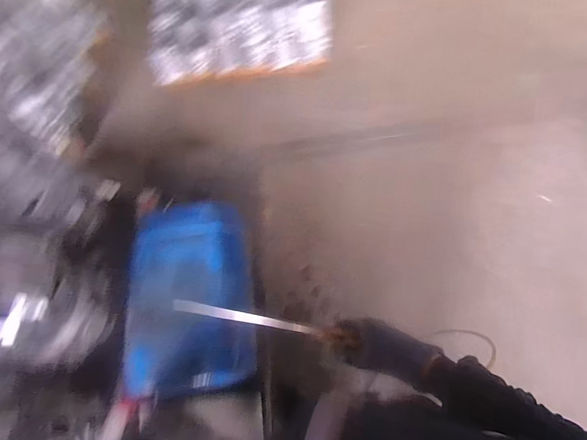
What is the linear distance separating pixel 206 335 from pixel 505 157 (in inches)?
65.98

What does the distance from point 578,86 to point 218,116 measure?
1.953 m

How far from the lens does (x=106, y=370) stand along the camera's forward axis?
920 millimetres

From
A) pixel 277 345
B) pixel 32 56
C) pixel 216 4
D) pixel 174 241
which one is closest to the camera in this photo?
pixel 174 241

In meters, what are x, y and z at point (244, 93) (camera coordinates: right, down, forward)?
(-0.298, -0.775, 2.030)

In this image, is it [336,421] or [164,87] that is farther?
[164,87]

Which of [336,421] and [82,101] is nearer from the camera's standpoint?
[336,421]

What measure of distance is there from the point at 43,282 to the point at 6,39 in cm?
119.0

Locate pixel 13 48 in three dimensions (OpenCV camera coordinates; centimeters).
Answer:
(-112.0, -68.0, 136.4)

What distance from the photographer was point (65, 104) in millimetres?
1584

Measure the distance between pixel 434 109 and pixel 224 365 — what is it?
1.830m

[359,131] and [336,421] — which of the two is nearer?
[336,421]

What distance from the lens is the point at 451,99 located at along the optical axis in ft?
6.187

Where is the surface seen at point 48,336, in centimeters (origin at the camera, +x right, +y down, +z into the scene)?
(-61.7, 29.7, 81.5)

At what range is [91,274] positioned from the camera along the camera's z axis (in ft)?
3.076

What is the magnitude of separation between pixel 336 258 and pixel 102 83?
1621mm

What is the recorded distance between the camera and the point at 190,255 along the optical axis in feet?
2.703

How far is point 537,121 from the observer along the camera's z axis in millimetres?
1623

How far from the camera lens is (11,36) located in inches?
54.18

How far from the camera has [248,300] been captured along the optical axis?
925 millimetres

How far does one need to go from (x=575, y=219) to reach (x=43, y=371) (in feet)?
6.740

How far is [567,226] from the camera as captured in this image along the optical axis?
1.418 m

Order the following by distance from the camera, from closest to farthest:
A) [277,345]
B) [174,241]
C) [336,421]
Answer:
1. [336,421]
2. [174,241]
3. [277,345]
